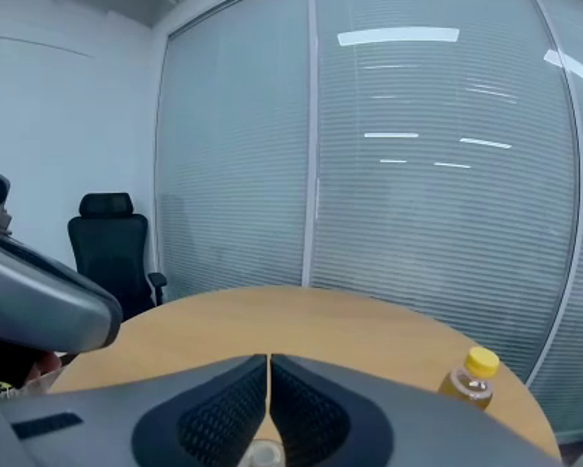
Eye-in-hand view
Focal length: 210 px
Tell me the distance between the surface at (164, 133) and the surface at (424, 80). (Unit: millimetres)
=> roughly 1414mm
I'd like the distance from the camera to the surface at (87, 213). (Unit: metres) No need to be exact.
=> roughly 0.97m
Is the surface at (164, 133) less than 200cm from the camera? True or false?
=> true
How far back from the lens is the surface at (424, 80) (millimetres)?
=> roughly 643mm
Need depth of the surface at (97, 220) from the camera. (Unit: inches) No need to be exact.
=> roughly 40in
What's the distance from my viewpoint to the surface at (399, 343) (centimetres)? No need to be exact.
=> roughly 48cm
